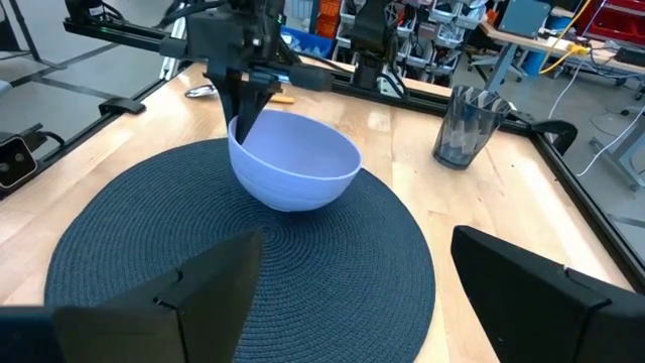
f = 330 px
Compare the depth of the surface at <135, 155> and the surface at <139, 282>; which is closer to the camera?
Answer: The surface at <139, 282>.
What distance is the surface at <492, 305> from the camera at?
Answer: 8.5 cm.
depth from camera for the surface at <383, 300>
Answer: 32.0 cm.
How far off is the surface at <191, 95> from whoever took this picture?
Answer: 56.1 cm.
